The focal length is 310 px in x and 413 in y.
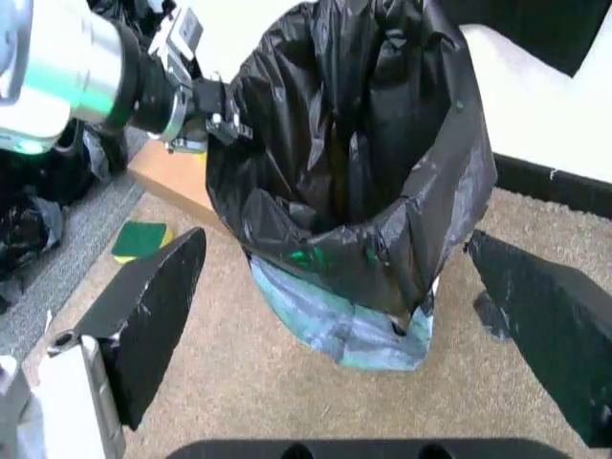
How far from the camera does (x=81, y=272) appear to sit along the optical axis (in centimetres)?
65.5

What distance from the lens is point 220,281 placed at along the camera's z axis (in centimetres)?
58.7

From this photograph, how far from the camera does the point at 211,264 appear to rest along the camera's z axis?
2.012ft

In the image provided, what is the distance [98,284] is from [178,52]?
0.499m

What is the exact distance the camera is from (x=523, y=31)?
1.236 ft

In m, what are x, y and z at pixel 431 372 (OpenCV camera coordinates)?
(0.182, 0.147, 0.432)

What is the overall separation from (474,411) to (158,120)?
0.451 m

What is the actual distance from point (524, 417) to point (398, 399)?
0.154 meters

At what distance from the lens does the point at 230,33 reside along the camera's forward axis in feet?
2.253

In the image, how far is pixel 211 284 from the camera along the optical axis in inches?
23.12

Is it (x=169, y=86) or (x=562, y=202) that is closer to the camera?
(x=169, y=86)

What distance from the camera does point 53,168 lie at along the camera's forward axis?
2.247 ft

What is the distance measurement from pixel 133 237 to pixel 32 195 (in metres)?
0.246

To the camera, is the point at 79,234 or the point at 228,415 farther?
the point at 79,234

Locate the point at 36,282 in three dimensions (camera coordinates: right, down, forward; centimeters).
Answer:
(-57.3, 8.1, 66.2)

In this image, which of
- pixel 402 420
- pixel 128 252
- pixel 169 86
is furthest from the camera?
pixel 128 252

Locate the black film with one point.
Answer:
(359, 249)

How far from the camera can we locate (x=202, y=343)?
52.9 centimetres
